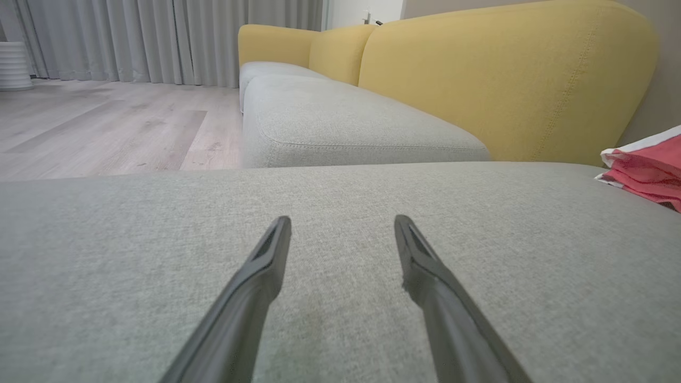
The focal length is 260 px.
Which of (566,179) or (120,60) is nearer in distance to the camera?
(566,179)

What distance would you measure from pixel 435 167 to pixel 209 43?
3403 millimetres

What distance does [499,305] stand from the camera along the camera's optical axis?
0.376 feet

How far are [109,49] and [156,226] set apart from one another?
366.5 centimetres

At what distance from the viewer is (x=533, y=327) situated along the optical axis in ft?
0.34

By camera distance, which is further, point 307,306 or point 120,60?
point 120,60

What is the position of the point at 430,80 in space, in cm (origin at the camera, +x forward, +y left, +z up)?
(88.1, -30.8, 42.1)

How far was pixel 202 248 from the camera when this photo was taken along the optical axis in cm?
12.9

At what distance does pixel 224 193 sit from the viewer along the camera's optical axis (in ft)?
0.60

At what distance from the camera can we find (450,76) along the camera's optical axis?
797 millimetres

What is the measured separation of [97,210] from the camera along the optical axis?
0.490ft

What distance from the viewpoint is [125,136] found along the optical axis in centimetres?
128.0

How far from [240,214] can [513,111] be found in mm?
697

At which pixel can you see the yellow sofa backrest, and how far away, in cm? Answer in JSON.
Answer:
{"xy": [505, 80], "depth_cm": 62.8}

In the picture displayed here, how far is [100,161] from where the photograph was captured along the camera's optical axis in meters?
1.02

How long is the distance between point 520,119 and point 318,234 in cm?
66.4

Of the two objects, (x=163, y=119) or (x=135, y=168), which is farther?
(x=163, y=119)

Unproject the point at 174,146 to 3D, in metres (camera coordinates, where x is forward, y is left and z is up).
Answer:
(1.247, 0.810, 0.280)
